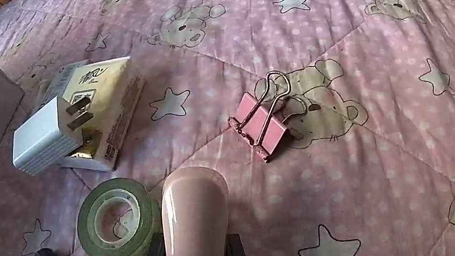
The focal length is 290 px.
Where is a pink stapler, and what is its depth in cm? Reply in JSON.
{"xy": [194, 248], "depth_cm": 9.9}
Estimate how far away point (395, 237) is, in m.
0.104
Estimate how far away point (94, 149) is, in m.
0.157
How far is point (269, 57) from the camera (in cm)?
17.1
